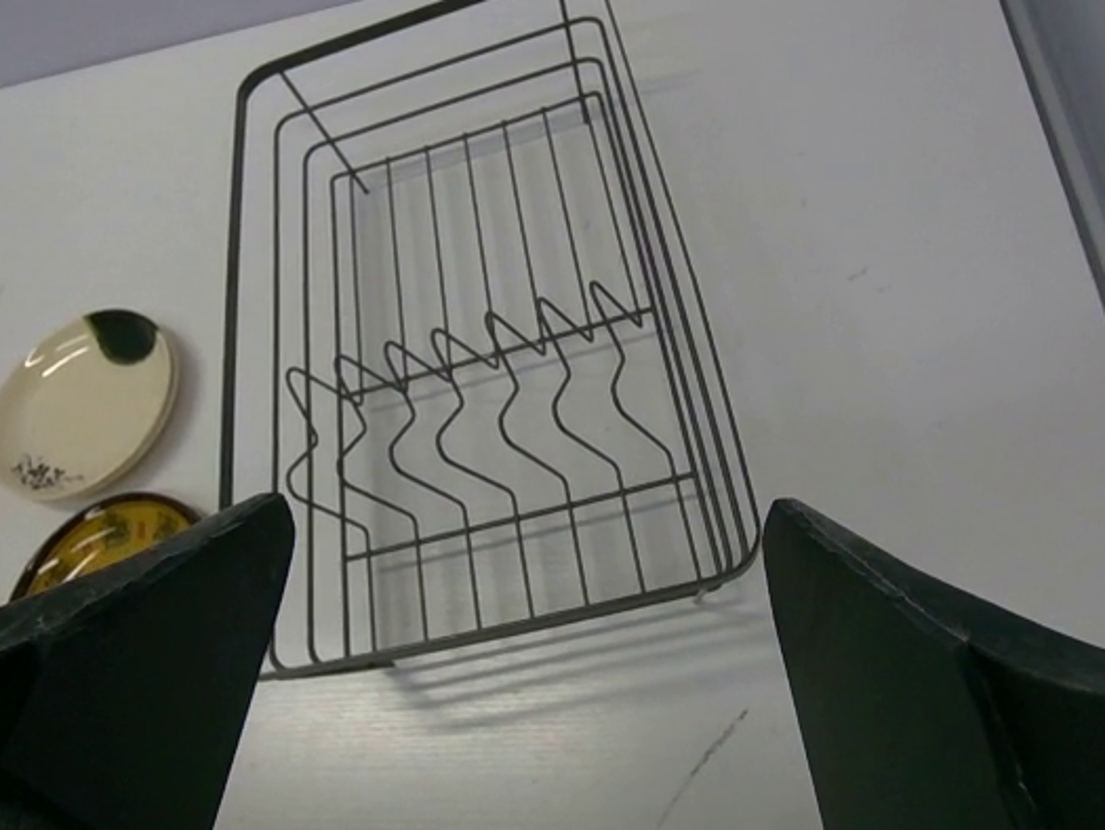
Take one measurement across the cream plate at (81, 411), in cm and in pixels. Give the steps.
True size: about 15.0 cm
Edge pixels: (6, 484), (159, 331)
Apparent size = sqrt((159 - 6)^2 + (484 - 331)^2) = 216 px
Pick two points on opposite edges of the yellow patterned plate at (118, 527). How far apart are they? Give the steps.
True size: about 11.2 cm
Edge pixels: (25, 568), (177, 501)
Apparent size = sqrt((177 - 25)^2 + (568 - 501)^2) = 166 px
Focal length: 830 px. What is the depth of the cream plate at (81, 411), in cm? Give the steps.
Distance from the camera = focal length * true size / apparent size = 830 * 15.0 / 216 = 57.6 cm
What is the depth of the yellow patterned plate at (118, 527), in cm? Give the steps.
Distance from the camera = focal length * true size / apparent size = 830 * 11.2 / 166 = 56.0 cm
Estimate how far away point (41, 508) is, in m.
0.576
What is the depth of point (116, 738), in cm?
9.2
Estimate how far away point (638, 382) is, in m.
0.502
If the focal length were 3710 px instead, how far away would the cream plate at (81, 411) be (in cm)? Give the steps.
Distance from the camera = focal length * true size / apparent size = 3710 * 15.0 / 216 = 257.6 cm
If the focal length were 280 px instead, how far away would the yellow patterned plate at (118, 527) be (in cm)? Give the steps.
Distance from the camera = focal length * true size / apparent size = 280 * 11.2 / 166 = 18.9 cm
